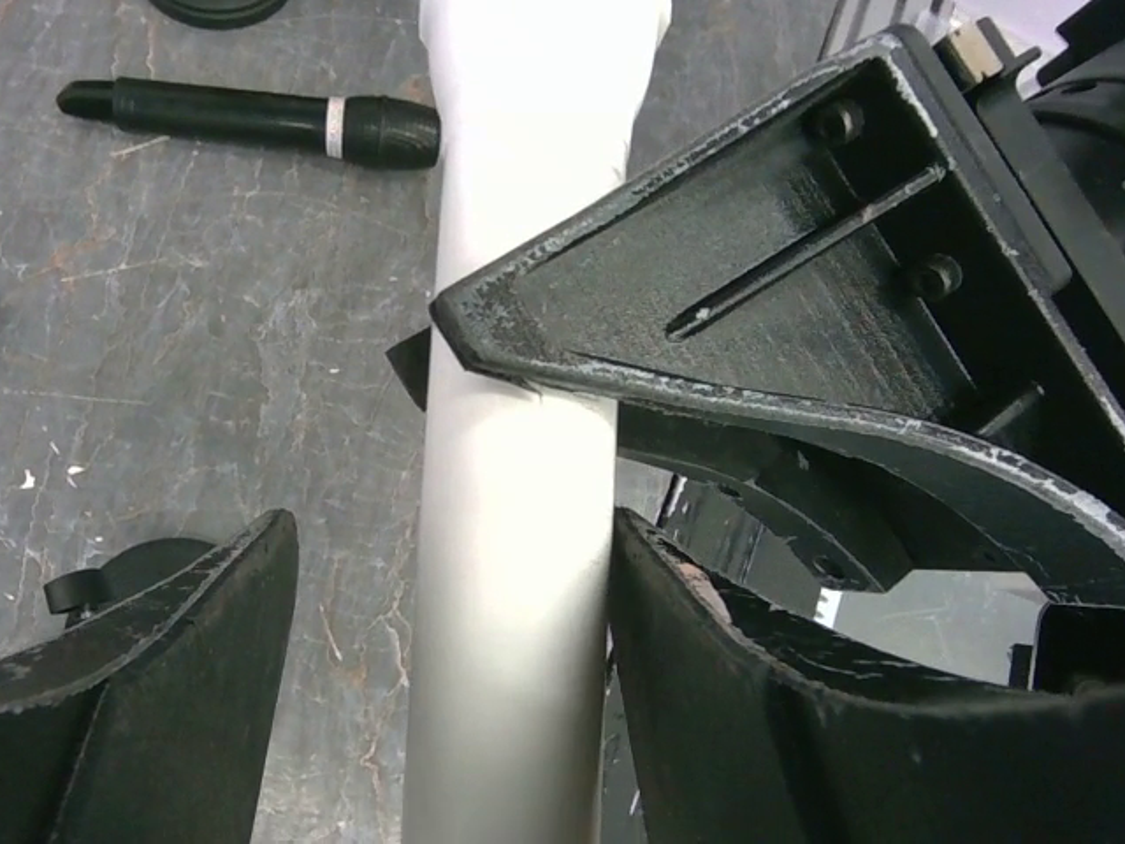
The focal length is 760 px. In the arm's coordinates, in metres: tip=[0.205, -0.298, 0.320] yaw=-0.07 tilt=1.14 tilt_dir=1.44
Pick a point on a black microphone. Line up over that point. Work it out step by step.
Black microphone: at (370, 130)
Spot straight below the gripper: (446, 519)
Error right in the image ≈ -0.014 m
Error up in the image ≈ 0.276 m
Image right, in the arm's axes = (cos(yaw), sin(yaw)) = (cos(-0.07), sin(-0.07)) = (0.998, -0.070)
Image up, in the arm's axes = (-sin(yaw), cos(yaw)) = (0.070, 0.998)
Move = error right × image right + error up × image up = -0.014 × (0.998, -0.070) + 0.276 × (0.070, 0.998) = (0.005, 0.276) m
Goal = tip + move = (0.205, -0.298) + (0.005, 0.276) = (0.210, -0.022) m
Length of the move = √(0.005² + 0.276²) = 0.276 m
Lined up to begin with (within 0.02 m)? 0.276 ≥ 0.02, so no
